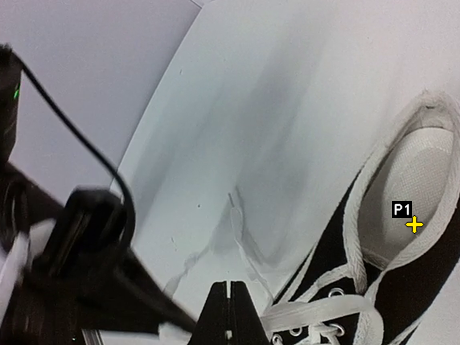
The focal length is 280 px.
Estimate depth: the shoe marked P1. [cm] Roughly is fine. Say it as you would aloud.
twelve centimetres
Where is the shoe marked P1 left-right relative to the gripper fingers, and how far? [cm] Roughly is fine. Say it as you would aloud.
right: ten centimetres
